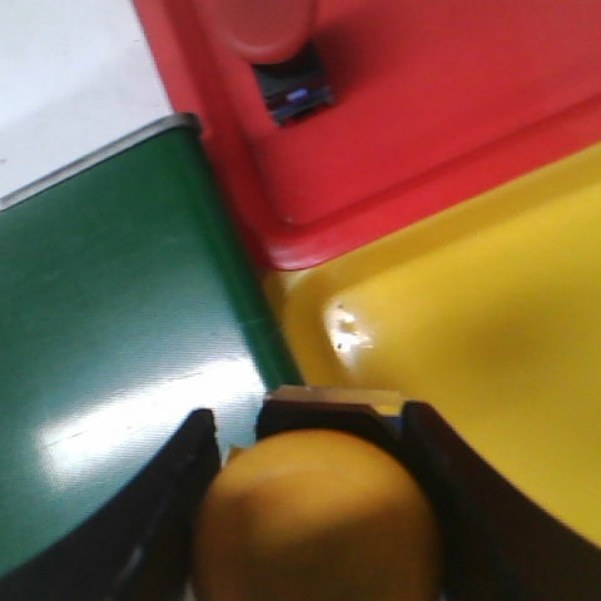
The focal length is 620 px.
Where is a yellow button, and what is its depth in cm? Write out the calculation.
Pixel: (318, 520)
Endpoints: (200, 515), (433, 515)
Apparent span = 433 − 200 = 233 px
Real span ≈ 3.3 cm
Distance = focal length × real span / apparent span = 620 × 3.3 / 233 = 8.8 cm
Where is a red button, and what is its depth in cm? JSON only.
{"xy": [267, 26], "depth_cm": 22.2}
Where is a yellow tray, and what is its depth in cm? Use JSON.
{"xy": [536, 376], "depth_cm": 27.4}
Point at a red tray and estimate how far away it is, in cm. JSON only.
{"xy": [473, 113], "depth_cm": 28.3}
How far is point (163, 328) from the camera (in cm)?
22.7
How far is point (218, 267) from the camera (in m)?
0.227
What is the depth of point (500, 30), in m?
0.285
